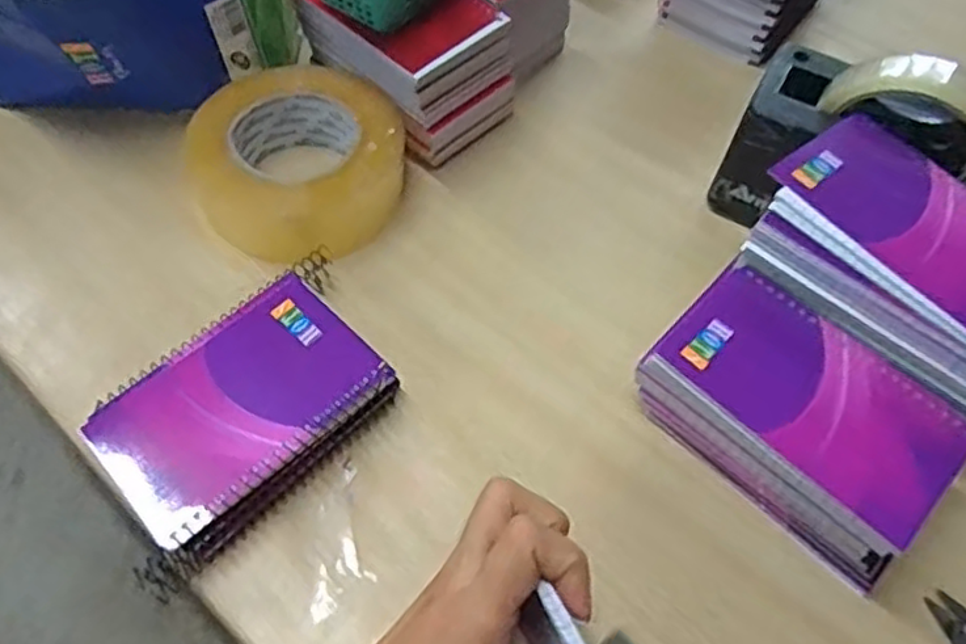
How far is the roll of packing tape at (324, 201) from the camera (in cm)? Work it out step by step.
Edges: (184, 165), (404, 165)
Actual size ≈ 14.1 cm
Size in pixels = 404 − 184 = 220 px
Focal length ≈ 780 px
Depth = focal length × actual size / size in pixels = 780 × 14.1 / 220 = 50.0 cm
